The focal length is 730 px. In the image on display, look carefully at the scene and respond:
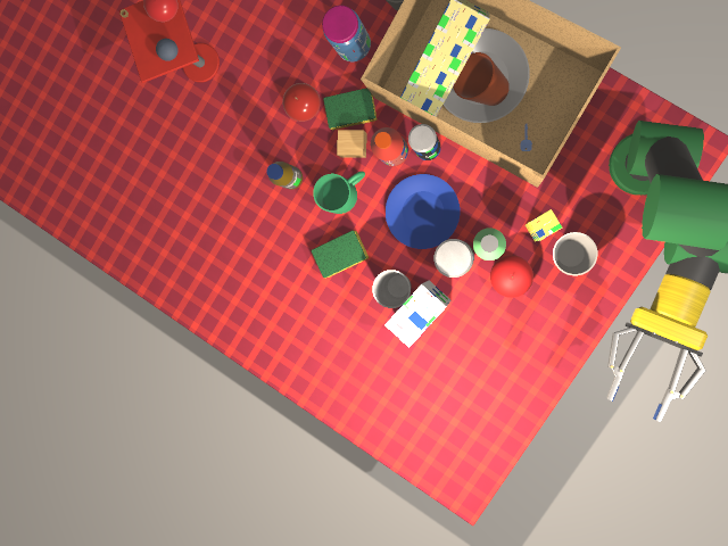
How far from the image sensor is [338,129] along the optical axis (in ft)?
4.98

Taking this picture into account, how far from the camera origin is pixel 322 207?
4.775 feet

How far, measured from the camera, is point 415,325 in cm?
132.9

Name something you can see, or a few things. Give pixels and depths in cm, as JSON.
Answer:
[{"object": "cup", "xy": [575, 254], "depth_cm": 144.1}, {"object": "can", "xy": [454, 257], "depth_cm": 137.6}, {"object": "plate", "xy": [422, 212], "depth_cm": 149.0}, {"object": "bottle", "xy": [489, 243], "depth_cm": 124.5}]

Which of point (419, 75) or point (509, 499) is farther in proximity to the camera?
point (509, 499)

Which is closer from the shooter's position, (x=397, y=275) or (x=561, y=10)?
(x=397, y=275)

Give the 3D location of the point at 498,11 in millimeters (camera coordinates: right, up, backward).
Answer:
(263, 509, -1415)

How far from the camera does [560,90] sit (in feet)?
4.71

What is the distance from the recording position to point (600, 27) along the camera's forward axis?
2.04m

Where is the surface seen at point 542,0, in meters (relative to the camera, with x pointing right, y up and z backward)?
(0.508, 0.778, -2.070)

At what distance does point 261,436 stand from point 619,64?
1523 millimetres

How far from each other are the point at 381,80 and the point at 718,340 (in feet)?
4.08

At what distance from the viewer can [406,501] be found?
218.1cm

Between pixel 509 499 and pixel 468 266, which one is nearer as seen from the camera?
pixel 468 266

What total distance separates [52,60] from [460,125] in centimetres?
92.3

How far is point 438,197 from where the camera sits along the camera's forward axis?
1.48 metres

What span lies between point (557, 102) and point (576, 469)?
113.9cm

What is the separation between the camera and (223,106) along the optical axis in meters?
1.56
